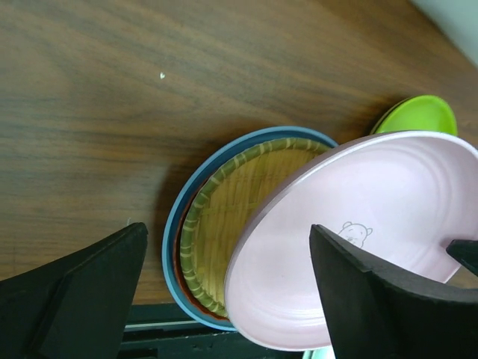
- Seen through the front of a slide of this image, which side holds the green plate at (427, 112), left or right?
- Right
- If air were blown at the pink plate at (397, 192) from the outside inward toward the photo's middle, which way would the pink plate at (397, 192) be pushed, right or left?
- Left
